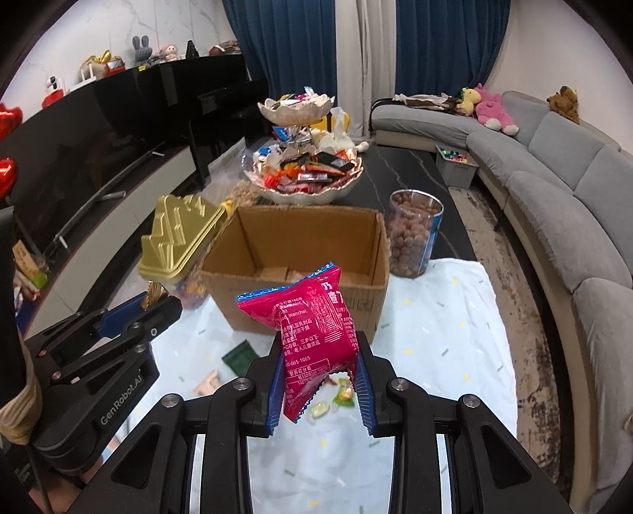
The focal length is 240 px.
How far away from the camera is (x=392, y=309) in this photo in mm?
406

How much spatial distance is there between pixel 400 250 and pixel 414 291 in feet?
0.265

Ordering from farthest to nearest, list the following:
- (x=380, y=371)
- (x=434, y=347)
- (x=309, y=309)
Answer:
1. (x=434, y=347)
2. (x=309, y=309)
3. (x=380, y=371)

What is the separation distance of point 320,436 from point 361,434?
56mm

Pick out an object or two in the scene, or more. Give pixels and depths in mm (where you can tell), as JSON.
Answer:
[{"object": "pink snack bag", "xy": [312, 328], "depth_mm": 107}, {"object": "grey sofa", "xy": [553, 190]}]

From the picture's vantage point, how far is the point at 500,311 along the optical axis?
813mm

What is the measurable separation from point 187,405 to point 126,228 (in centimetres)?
143.5

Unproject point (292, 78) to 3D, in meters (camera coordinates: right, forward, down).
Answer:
(-0.279, 1.904, -1.986)

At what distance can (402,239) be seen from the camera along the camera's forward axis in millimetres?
407

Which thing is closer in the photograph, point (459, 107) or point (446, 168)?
point (446, 168)

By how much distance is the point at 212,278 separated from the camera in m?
0.284

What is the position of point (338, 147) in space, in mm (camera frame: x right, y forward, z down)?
(61, 719, -406)

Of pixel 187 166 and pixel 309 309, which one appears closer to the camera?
pixel 309 309

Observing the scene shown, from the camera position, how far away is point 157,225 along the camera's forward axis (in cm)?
35.9

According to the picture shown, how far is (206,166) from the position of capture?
5.811 ft

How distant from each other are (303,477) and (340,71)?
2747 mm

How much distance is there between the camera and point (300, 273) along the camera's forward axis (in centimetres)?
46.7

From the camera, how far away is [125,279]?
1086 millimetres
